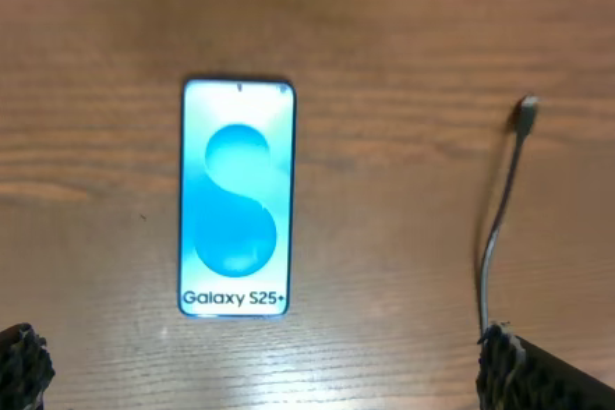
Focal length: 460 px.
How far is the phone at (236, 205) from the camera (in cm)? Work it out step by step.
Physical span ≈ 15.6 cm
Endpoints: (234, 315), (239, 79)
Span in the image = √((239 − 234)² + (315 − 79)²) = 236 px
Depth = focal length × physical span / span in the image = 460 × 15.6 / 236 = 30.4 cm
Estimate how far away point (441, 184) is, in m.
0.323
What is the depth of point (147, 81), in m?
0.296
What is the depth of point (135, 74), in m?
0.295
